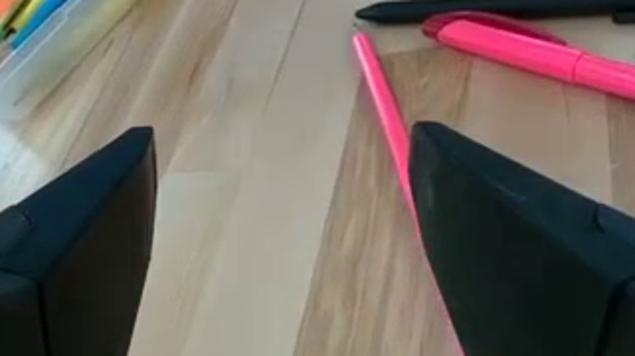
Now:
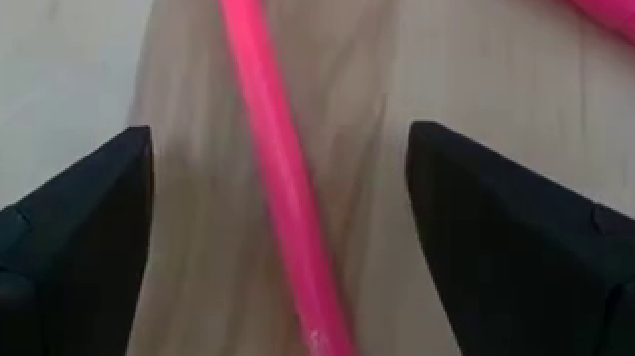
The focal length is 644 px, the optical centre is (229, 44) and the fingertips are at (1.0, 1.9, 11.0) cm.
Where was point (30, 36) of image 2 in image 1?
[291, 154]
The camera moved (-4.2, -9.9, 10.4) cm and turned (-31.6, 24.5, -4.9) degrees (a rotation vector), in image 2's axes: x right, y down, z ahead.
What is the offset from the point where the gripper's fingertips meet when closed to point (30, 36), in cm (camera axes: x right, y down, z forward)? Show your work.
In image 1: (291, 154)
Lens distortion: small
Corrected for the turn = (291, 154) rotated by (31.6, -24.5, 4.9) degrees = (0, -233)
Shift in y = -233 − 36 = -269 px
Pixels from centre = -233 − 44 = -277 px
Depth = (focal length × move down − pixels from centre × move ahead) ÷ shift = (644 × (-9.9) − (-277) × 10.4) ÷ (-269) = (-6375.6 − (-2880.8)) ÷ (-269) = -3494.8 ÷ (-269) = 13.0 cm
Right of the camera = (x − centre x) × depth ÷ focal length = (30 − 229) × 13.0 ÷ 644 = -4.0 cm
Down from the camera = (y − centre y) × depth ÷ focal length = (36 − 44) × 13.0 ÷ 644 = -0.2 cm
Offset = (right, down, depth) − fingertips = (-4.0, -0.2, 13.0) − (1.0, 1.9, 11.0) = (-5.0, -2.1, 2.0) cm
Would closing now pinch that exact spot? no
